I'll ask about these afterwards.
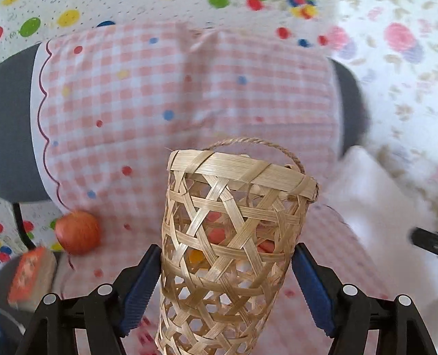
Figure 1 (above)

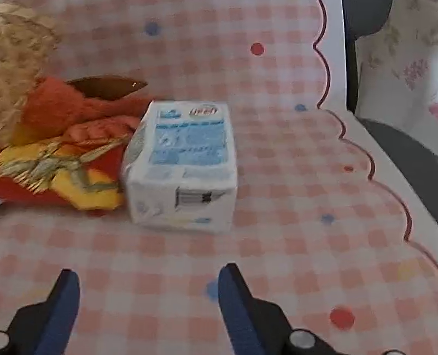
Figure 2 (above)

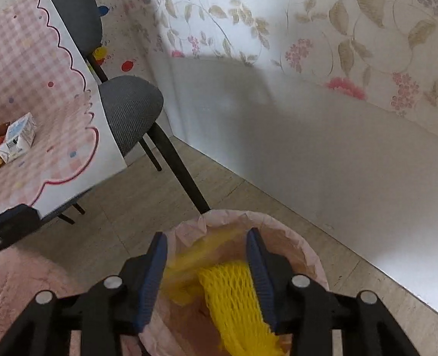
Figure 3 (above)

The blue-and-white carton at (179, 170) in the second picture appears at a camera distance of 20.9cm.
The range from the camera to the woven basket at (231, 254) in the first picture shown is 8.2cm.
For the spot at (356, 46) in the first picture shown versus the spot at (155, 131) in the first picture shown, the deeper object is the spot at (356, 46) in the first picture shown.
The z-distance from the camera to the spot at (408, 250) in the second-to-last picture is 20.2cm.
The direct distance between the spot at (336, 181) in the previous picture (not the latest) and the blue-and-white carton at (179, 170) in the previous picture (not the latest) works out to 13.4cm.
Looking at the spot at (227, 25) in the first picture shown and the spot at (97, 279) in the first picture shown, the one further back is the spot at (227, 25) in the first picture shown.
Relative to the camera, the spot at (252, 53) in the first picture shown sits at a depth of 31.4cm.
